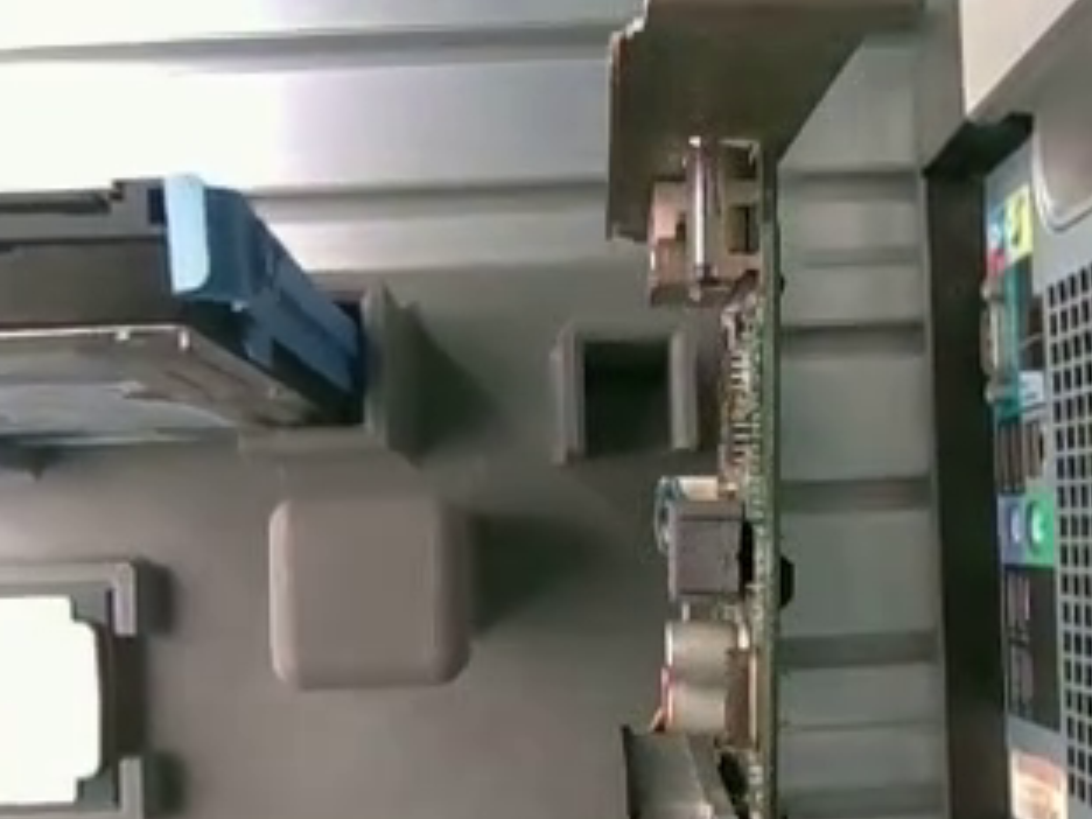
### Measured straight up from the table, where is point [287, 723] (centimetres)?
0.0 centimetres

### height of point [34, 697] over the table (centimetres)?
2.3 centimetres

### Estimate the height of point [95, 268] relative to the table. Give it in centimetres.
15.5 centimetres

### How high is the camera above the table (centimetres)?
34.8 centimetres

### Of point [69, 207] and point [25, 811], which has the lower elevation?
point [25, 811]

